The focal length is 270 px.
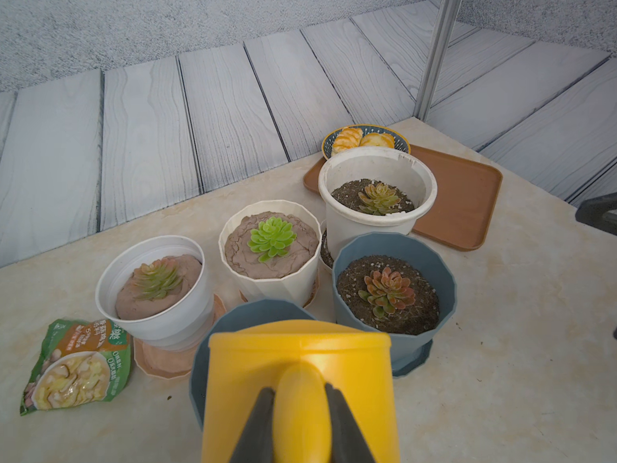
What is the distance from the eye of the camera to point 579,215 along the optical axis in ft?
0.712

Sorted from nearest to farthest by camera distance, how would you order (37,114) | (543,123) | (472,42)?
1. (37,114)
2. (543,123)
3. (472,42)

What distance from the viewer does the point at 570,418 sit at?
0.334m

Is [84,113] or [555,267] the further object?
[555,267]

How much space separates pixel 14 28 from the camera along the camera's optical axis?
35.4cm

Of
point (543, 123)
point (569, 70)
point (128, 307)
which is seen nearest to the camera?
point (128, 307)

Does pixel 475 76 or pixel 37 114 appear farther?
pixel 475 76

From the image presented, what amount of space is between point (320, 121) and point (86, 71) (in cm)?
47.4

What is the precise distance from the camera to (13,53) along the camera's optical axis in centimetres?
36.6

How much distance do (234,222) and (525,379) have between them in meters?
0.435

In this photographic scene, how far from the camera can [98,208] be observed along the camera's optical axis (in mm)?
527

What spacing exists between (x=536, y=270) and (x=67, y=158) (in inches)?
32.94

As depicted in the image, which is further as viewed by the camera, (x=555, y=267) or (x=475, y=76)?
(x=475, y=76)

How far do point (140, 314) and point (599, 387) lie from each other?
1.908 ft

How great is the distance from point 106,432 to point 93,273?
10.31 inches

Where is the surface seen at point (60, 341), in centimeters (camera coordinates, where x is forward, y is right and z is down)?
(36.0, -36.2, 15.0)

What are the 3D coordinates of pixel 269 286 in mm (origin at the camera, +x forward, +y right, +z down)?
(315, -48, 63)

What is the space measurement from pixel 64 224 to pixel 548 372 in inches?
33.22

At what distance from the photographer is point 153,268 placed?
1.052ft

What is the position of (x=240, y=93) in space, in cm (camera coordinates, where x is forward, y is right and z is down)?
(55.8, -14.2, -26.6)

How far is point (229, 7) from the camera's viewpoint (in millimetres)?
475

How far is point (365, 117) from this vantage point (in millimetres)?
761

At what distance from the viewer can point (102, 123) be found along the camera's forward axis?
1.513 ft
